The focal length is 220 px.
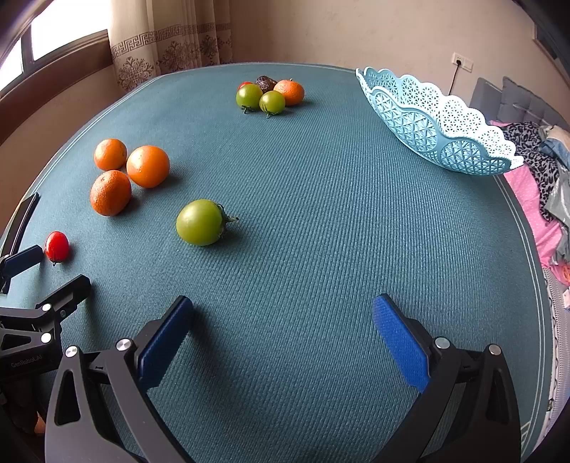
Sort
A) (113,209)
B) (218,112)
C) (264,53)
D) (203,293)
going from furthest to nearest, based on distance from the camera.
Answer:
(264,53)
(218,112)
(113,209)
(203,293)

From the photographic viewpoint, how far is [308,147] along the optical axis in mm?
191

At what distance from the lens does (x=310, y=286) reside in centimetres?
11.8

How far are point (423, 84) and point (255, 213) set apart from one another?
319 millimetres

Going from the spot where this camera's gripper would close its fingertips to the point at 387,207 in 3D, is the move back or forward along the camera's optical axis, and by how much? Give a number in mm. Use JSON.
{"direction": "forward", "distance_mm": 19}

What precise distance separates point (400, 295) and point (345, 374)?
55mm

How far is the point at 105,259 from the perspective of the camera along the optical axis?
0.126 meters

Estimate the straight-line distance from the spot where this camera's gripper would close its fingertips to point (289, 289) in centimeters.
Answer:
1.4

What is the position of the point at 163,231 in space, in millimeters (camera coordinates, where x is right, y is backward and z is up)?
(-85, -140, 3)

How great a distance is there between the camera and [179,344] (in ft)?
0.286

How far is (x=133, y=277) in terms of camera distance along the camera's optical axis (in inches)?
4.70

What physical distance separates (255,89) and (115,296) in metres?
0.252

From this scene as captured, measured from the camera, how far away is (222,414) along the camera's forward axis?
0.256ft

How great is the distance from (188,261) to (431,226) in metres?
0.173

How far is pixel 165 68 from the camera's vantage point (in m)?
0.568

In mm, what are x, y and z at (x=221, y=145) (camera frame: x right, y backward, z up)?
(-61, -197, 89)

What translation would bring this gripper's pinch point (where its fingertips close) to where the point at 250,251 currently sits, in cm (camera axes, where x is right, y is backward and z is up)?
(-2.0, -0.2, 2.7)

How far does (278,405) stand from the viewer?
8.2cm

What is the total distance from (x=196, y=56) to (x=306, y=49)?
720 mm

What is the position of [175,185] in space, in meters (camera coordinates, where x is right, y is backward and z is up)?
(-0.090, -0.166, 0.042)

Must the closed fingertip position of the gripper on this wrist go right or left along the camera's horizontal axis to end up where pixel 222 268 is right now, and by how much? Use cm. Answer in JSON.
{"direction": "left", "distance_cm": 3.6}

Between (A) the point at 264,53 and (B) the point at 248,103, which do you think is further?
(A) the point at 264,53

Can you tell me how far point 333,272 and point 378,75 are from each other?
0.270 m

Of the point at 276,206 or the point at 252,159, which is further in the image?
the point at 252,159

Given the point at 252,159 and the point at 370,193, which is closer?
the point at 370,193

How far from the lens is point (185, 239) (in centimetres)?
12.2

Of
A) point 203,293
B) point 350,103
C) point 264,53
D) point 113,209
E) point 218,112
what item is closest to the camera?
point 203,293
